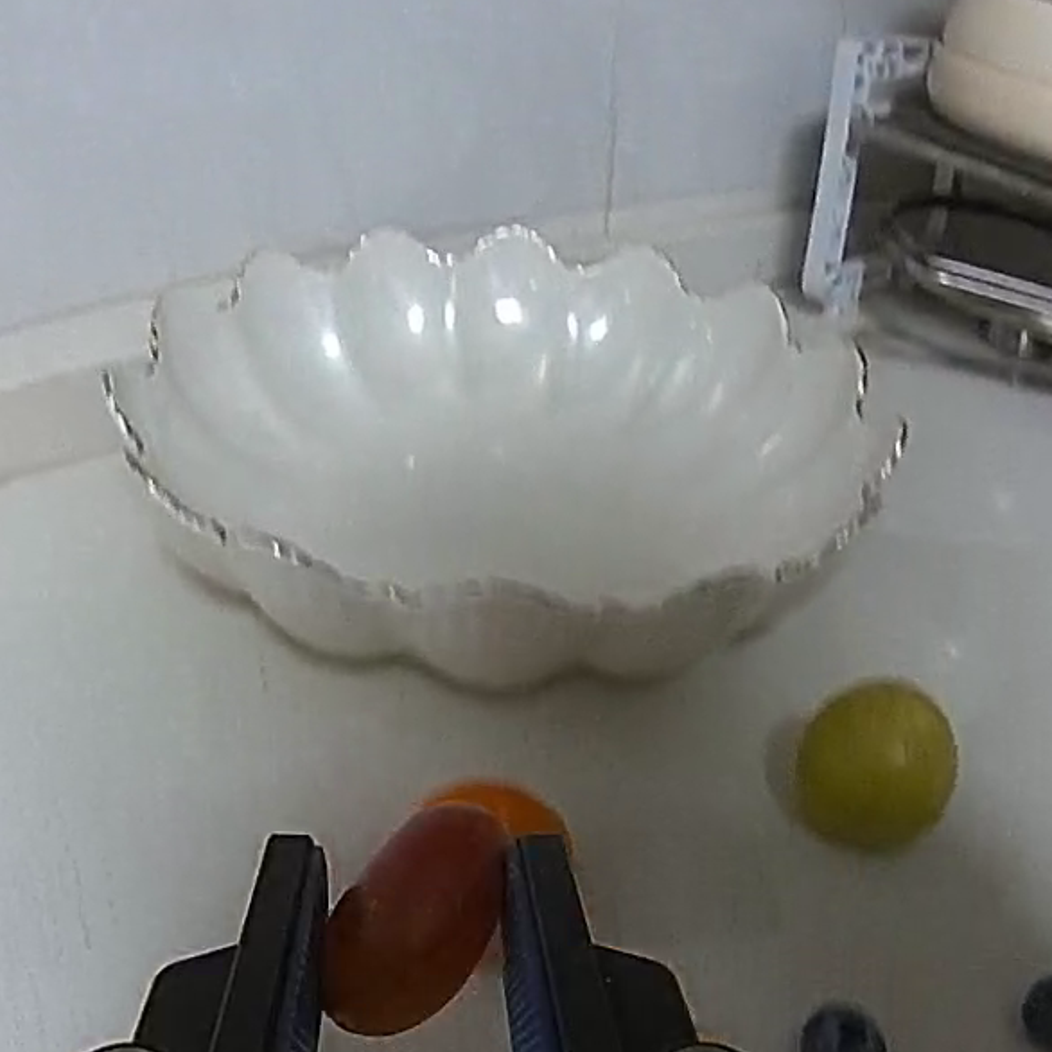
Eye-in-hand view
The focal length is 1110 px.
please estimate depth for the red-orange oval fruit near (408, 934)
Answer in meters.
0.108
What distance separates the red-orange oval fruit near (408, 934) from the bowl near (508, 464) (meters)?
0.362
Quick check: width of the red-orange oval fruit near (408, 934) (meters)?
0.015
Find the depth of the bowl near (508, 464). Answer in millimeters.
457
